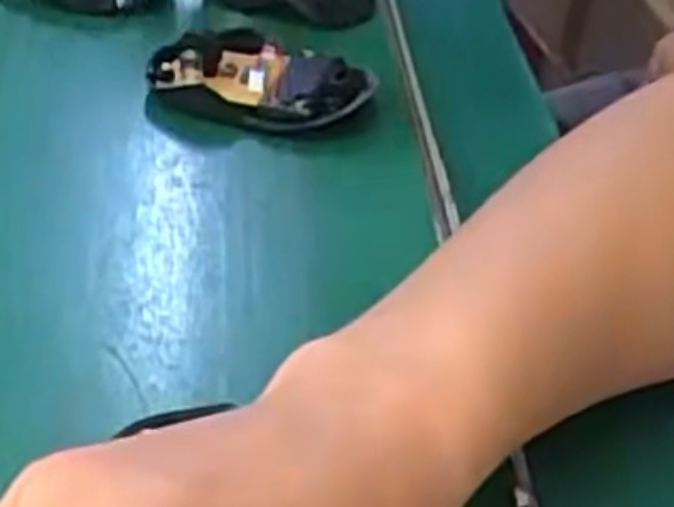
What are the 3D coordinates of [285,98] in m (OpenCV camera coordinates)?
(-0.022, -0.063, 0.467)

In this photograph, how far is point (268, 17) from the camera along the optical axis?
0.543 meters

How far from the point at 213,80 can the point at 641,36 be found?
939 millimetres

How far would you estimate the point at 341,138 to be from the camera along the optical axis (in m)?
0.461

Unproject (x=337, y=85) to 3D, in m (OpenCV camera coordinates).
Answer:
(-0.001, -0.069, 0.473)

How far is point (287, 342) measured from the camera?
44.9 cm

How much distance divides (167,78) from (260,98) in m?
0.042

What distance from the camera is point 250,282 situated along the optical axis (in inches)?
16.92

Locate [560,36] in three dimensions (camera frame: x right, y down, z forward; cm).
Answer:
(23.8, -23.5, 130.1)

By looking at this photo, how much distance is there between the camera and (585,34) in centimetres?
130.8

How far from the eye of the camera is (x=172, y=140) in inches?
18.15

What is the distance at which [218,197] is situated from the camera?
42.5 centimetres

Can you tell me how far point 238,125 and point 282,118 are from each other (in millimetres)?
18

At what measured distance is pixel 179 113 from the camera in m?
0.471

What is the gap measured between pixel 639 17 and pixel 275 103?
941 millimetres

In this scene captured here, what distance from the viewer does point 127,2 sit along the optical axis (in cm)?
54.9

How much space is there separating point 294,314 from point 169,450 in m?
0.248
